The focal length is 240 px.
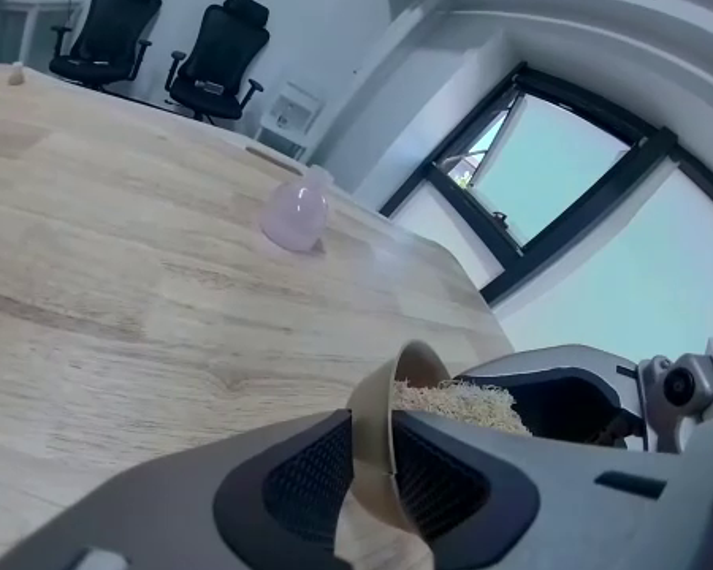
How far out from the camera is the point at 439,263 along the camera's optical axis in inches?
25.87

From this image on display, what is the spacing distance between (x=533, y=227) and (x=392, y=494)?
1.360 m

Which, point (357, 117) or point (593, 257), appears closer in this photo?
point (593, 257)

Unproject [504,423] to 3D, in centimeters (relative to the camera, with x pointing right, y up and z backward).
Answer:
(7.2, -6.8, -9.4)

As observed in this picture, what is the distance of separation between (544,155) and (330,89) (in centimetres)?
168.0

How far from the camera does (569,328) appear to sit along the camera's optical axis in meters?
0.727

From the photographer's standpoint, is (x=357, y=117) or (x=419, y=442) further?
(x=357, y=117)

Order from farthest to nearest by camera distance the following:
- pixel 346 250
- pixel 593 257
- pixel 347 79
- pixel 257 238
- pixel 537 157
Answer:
pixel 347 79 → pixel 537 157 → pixel 593 257 → pixel 346 250 → pixel 257 238

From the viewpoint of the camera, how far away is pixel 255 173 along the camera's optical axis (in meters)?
0.353

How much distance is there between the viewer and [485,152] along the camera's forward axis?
134.4cm

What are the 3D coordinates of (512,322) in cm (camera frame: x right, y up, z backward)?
(67.7, -15.9, -91.4)

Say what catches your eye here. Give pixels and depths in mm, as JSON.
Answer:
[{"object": "scrubber", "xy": [466, 402], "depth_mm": 103}]

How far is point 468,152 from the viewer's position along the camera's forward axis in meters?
1.354

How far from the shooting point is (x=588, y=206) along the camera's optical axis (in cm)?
67.2

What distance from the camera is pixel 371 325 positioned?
282 mm

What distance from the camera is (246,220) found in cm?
26.6

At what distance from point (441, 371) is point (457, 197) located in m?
1.298

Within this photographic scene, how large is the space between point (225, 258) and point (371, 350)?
0.569ft
